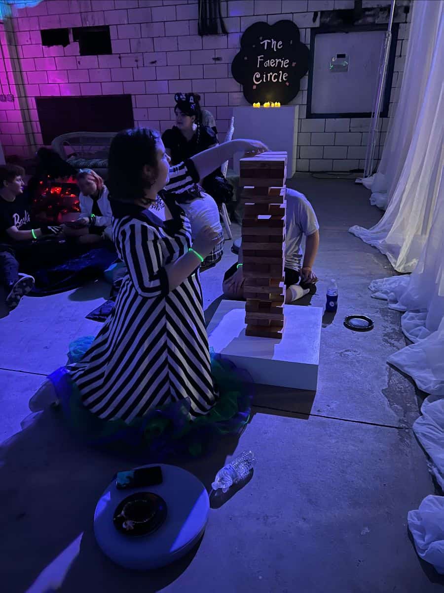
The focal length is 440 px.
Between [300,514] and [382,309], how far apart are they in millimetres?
1690

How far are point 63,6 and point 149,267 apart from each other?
6.90 meters

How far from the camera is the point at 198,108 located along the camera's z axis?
4.08 metres

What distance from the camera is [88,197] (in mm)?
3709

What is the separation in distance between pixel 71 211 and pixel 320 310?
9.03 feet

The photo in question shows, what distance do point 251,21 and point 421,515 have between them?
260 inches

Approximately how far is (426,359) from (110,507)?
162 centimetres

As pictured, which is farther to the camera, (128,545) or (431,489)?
(431,489)

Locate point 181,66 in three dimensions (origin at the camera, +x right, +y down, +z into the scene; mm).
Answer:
(-604, -3405, 6543)

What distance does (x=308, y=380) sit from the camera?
2.09m

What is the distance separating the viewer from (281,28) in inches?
240

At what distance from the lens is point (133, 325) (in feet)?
5.66

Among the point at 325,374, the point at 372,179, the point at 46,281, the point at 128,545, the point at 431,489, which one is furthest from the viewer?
the point at 372,179

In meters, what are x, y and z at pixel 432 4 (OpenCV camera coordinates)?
(1.91, -2.64, 4.00)

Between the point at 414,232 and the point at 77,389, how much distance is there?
275 cm

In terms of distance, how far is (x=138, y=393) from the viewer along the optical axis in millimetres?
1772

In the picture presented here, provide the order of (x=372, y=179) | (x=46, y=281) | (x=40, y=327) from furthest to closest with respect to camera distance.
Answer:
(x=372, y=179), (x=46, y=281), (x=40, y=327)

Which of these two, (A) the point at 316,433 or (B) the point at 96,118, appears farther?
(B) the point at 96,118

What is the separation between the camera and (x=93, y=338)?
2512 millimetres

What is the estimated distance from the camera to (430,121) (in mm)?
3293

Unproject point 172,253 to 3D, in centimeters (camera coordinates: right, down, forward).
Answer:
(-19, -16, 165)

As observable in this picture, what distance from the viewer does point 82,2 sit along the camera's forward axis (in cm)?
652

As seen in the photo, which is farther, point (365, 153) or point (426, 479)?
point (365, 153)
